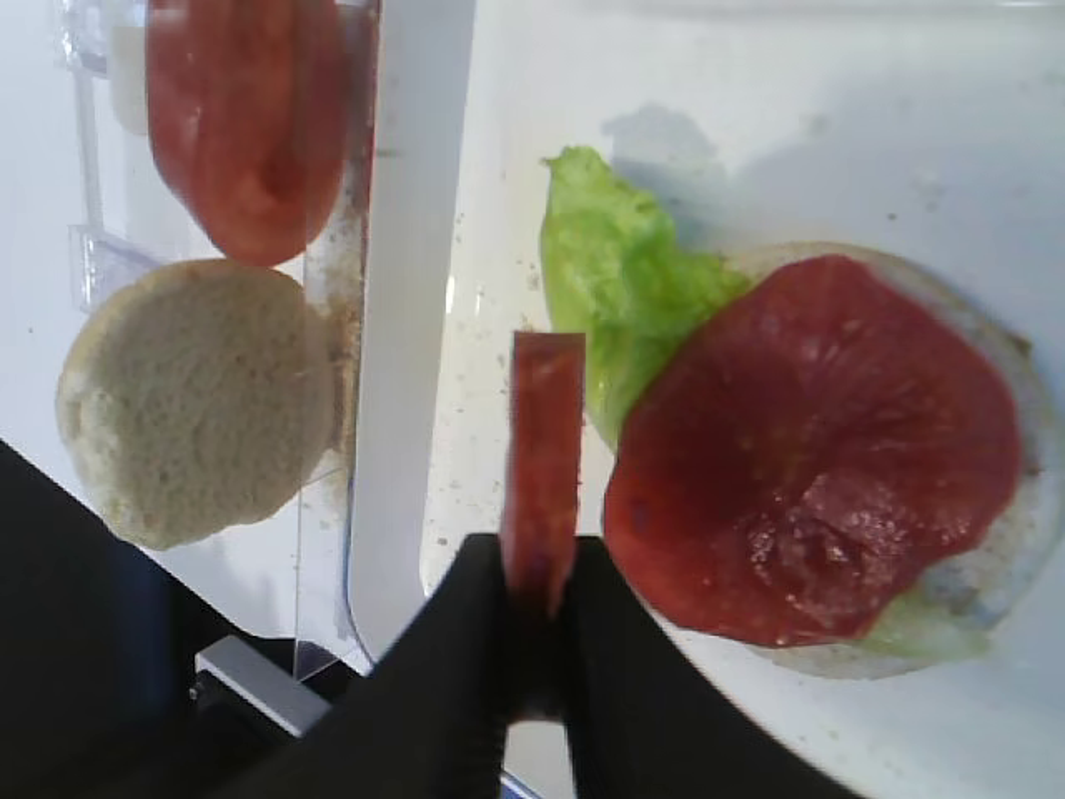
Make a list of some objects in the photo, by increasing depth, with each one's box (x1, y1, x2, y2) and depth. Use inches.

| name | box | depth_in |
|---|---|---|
| red meat slice | [501, 333, 584, 618] | 3.9 |
| red meat slice | [604, 256, 1020, 646] | 5.8 |
| white tray | [349, 0, 1065, 799] | 6.0 |
| round bread bun | [727, 241, 1065, 679] | 6.0 |
| green lettuce leaf | [541, 146, 749, 448] | 6.8 |
| red meat slice | [145, 0, 349, 266] | 7.6 |
| round bread bun | [57, 260, 334, 549] | 9.0 |
| clear plastic container | [53, 0, 379, 679] | 13.1 |

